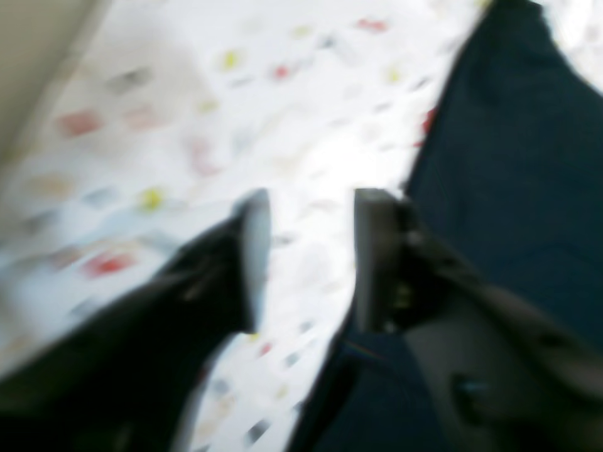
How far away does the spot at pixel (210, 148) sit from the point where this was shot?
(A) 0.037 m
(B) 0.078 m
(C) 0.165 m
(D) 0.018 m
(C)
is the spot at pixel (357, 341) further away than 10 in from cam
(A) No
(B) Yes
(A)
